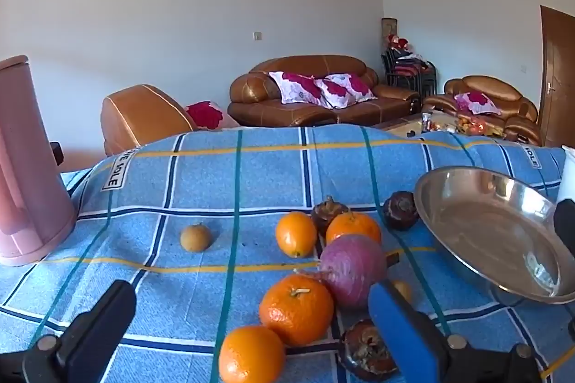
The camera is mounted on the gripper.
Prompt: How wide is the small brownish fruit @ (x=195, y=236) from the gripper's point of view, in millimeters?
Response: 30

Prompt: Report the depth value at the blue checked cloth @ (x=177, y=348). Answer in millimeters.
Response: 167

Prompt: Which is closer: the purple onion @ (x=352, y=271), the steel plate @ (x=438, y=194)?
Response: purple onion

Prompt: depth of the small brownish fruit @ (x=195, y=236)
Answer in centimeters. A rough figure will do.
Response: 25

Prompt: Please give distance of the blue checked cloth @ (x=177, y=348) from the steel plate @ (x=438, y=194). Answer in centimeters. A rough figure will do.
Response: 31

